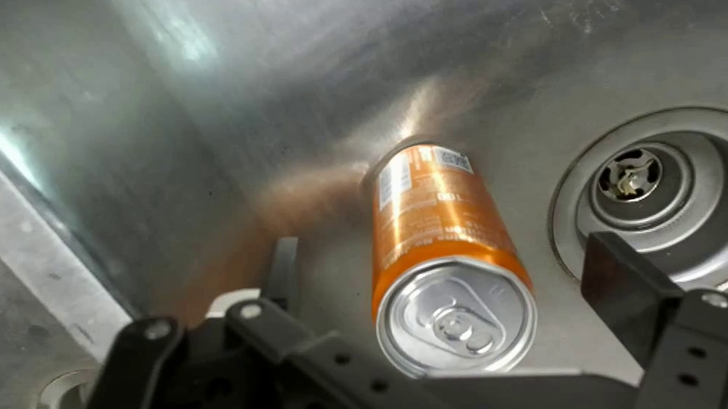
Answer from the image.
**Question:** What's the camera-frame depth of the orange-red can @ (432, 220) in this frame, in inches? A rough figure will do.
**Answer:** I'd say 8 inches.

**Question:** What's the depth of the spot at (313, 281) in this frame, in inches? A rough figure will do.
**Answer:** I'd say 11 inches.

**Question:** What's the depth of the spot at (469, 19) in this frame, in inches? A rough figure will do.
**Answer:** I'd say 9 inches.

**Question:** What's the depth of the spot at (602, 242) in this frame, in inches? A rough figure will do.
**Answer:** I'd say 6 inches.

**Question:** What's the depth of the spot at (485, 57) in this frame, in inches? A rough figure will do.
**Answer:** I'd say 10 inches.

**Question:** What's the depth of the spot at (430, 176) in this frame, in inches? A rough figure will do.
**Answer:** I'd say 9 inches.

